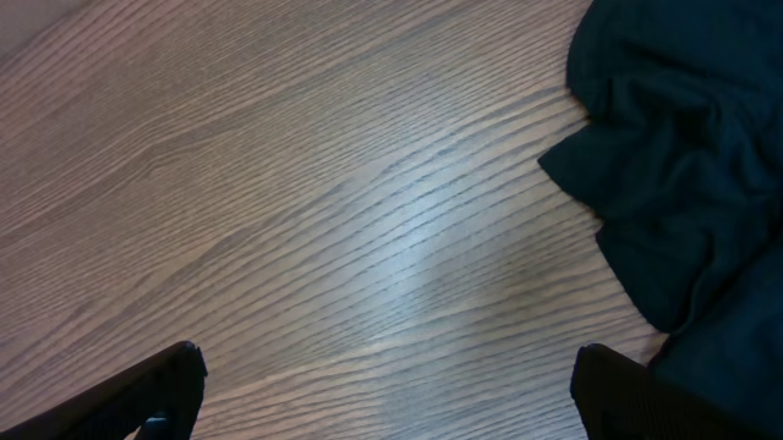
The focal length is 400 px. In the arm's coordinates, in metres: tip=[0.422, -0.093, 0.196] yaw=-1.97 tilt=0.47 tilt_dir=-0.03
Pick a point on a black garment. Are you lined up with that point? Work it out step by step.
Black garment: at (669, 164)
Where the gripper would land: (438, 266)
Error right in the picture ~ 0.144 m
Error up in the picture ~ 0.070 m
Picture right, in the arm's axes = (cos(yaw), sin(yaw)) = (cos(-1.97), sin(-1.97)) = (-0.389, -0.921)
Picture up, in the arm's axes = (-sin(yaw), cos(yaw)) = (0.921, -0.389)
Move = error right * picture right + error up * picture up = 0.144 * (-0.389, -0.921) + 0.070 * (0.921, -0.389) = (0.008, -0.160) m
New position = tip + move = (0.422, -0.093) + (0.008, -0.160) = (0.430, -0.253) m
Length of the move = sqrt(0.008**2 + (-0.160)**2) = 0.160 m
Lined up (within 0.02 m)? 0.160 >= 0.02, so no
